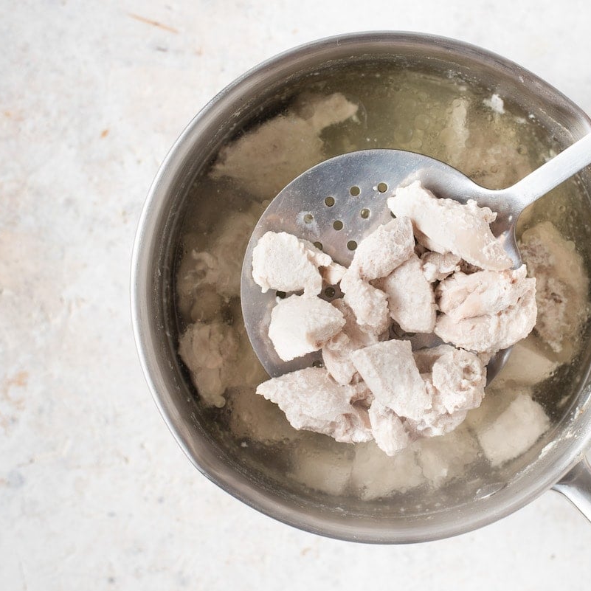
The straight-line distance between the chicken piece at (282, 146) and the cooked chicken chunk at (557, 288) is 11.0 centimetres.
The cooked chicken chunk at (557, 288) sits 31.6 centimetres from the camera.
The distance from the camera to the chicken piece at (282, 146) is 31.4 centimetres.
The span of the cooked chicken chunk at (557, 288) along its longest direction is 5.0 centimetres.
